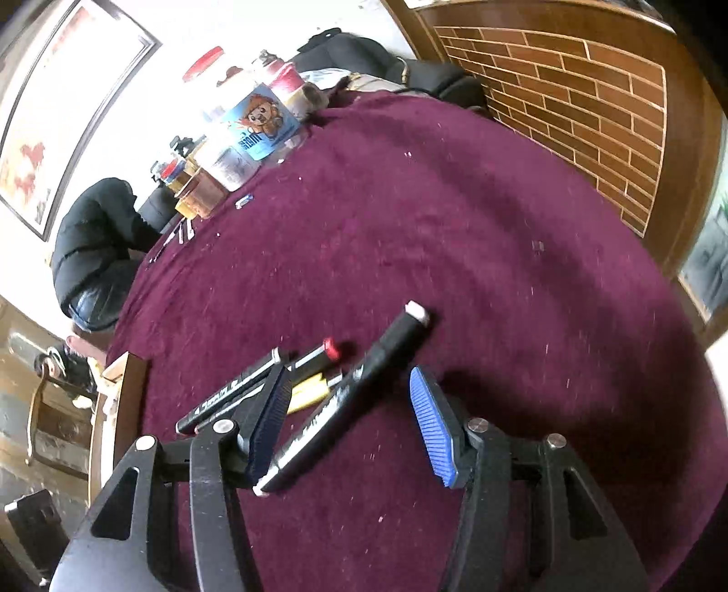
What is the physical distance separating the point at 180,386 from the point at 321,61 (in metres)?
1.516

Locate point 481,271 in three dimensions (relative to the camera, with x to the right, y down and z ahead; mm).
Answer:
(73, -15, 143)

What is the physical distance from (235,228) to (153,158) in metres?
1.635

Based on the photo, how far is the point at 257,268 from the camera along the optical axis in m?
0.273

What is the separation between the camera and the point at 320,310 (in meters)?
0.197

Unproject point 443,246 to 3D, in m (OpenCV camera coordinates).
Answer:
(0.059, -0.033, 0.166)

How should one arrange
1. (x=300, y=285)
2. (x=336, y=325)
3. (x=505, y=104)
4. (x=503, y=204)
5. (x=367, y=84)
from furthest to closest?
(x=505, y=104), (x=367, y=84), (x=300, y=285), (x=336, y=325), (x=503, y=204)

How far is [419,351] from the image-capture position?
14.3 centimetres

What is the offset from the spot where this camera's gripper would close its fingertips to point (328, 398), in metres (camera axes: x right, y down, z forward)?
(-0.012, 0.016, 0.011)

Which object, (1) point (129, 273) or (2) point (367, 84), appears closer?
(2) point (367, 84)

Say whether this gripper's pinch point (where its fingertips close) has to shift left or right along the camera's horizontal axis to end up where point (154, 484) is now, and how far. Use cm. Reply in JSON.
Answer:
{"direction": "left", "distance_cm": 5.0}

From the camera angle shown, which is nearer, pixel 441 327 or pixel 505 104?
pixel 441 327

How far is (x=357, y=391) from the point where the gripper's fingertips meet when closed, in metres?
0.014

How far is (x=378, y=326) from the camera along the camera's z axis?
0.541 ft

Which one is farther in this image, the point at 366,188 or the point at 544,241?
the point at 366,188

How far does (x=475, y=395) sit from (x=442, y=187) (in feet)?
0.485

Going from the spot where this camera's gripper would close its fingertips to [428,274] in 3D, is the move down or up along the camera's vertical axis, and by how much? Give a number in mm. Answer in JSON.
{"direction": "up", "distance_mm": 51}

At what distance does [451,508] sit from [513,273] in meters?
0.122

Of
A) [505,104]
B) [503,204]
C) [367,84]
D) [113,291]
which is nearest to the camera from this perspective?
[503,204]

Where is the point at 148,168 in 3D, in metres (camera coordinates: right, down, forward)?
(-1.303, -0.842, 1.319)

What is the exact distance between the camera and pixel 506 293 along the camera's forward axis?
12.9 centimetres

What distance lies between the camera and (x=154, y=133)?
46.49 inches

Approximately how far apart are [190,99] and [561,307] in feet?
6.068

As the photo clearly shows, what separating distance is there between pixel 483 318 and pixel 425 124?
179 millimetres

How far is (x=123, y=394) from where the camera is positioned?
0.915ft

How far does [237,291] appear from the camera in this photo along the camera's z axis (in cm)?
27.4

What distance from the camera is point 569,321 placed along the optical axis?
103 mm
